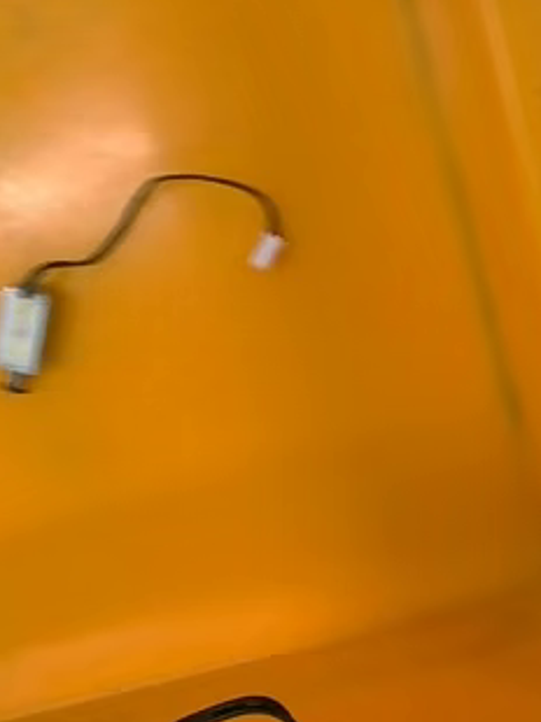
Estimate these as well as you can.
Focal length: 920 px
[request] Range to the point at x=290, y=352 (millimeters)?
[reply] 239
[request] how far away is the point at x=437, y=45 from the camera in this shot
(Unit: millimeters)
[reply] 221
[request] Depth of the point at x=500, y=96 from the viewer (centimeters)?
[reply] 16.3
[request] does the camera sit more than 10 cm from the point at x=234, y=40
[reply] Yes.
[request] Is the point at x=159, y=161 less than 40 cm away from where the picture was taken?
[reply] Yes.
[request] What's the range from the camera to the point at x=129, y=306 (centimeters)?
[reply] 24.0
